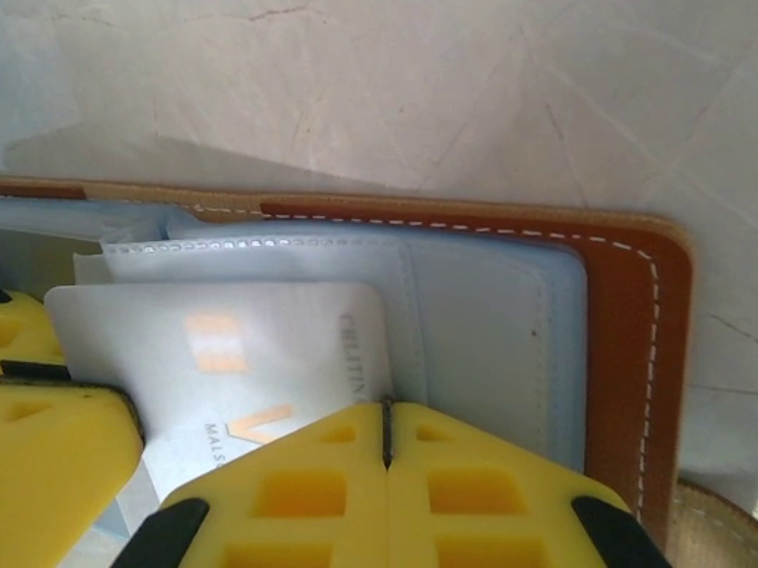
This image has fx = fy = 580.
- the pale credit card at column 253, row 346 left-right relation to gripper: Left.
